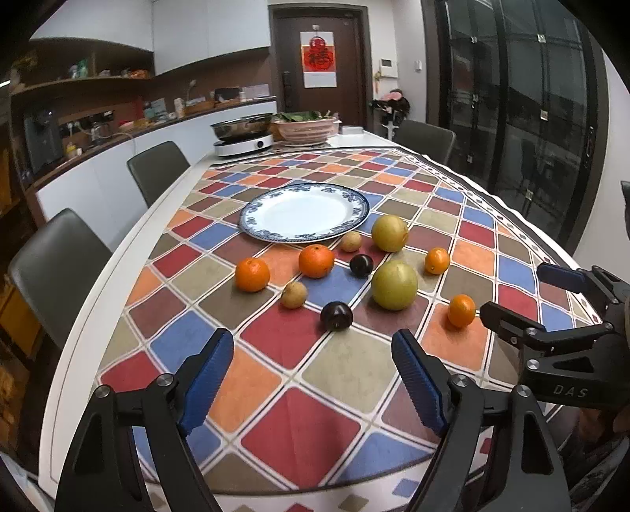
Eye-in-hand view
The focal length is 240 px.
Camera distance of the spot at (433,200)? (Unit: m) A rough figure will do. 0.44 metres.
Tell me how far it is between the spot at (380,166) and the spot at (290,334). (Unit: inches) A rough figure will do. 22 inches.
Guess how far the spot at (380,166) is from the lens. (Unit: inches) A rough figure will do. 24 inches.
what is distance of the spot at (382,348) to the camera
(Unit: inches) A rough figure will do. 8 inches.
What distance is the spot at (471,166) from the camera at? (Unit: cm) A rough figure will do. 145 centimetres.
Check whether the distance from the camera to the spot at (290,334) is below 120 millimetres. No.
